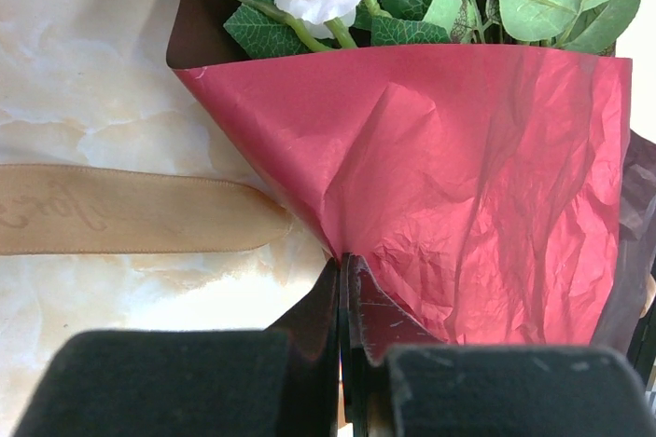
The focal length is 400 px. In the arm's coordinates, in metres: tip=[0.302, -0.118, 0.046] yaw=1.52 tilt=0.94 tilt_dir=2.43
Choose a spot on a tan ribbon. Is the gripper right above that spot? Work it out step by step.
Tan ribbon: pixel (22, 209)
Spot straight below the gripper: (298, 247)
Offset right in the picture ≈ -0.091 m
Offset up in the picture ≈ 0.026 m
Picture right, in the arm's axes = (cos(yaw), sin(yaw)) = (cos(1.52), sin(1.52)) = (0.051, 0.999)
Picture up, in the arm's axes = (-sin(yaw), cos(yaw)) = (-0.999, 0.051)
Move = offset right × picture right + offset up × picture up = -0.091 × (0.051, 0.999) + 0.026 × (-0.999, 0.051) = (-0.031, -0.090) m
Goal = tip + move = (0.302, -0.118) + (-0.031, -0.090) = (0.271, -0.208) m
Length of the move = √((-0.031)² + (-0.090)²) = 0.095 m
Lined up (within 0.02 m)? 0.095 ≥ 0.02, so no
